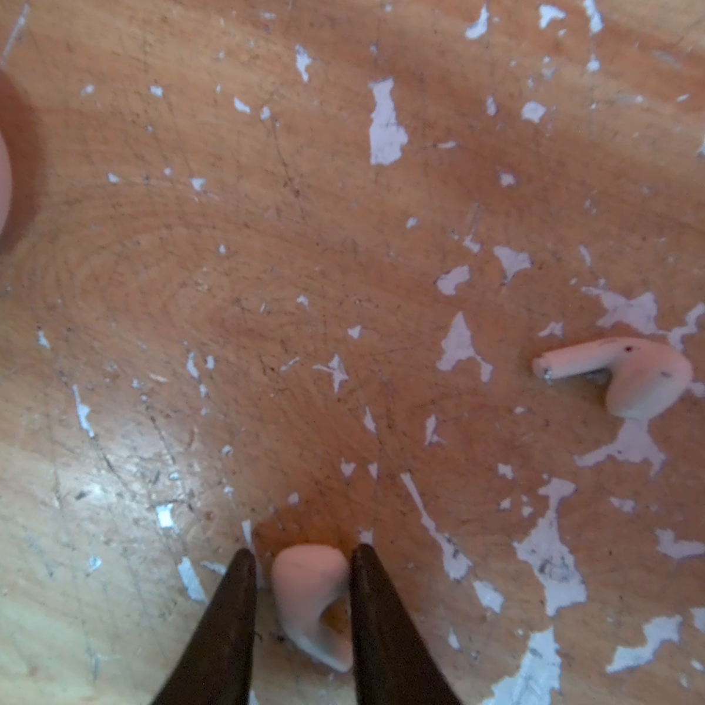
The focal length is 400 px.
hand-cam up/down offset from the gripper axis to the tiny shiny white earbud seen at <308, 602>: Down 0.7 cm.
